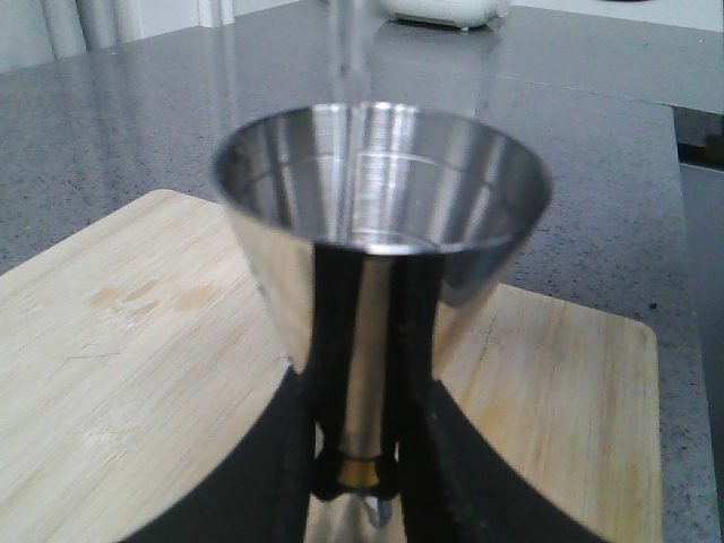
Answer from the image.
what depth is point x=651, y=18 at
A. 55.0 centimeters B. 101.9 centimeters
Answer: B
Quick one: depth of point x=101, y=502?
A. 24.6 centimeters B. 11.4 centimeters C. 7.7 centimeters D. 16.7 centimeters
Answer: D
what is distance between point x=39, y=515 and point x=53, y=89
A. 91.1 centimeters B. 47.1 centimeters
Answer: B
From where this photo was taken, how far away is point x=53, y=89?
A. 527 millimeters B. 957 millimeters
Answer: A
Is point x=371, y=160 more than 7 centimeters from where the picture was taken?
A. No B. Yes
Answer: B
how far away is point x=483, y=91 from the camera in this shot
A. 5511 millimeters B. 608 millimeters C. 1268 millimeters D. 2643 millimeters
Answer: B
